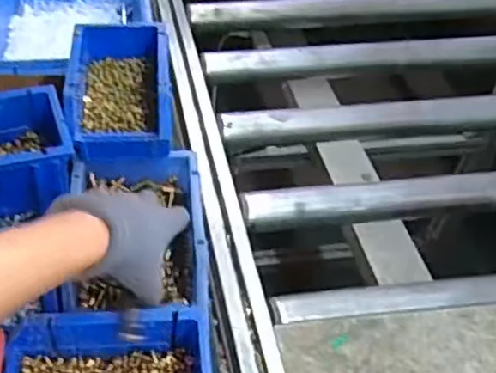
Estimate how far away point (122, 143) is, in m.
0.598
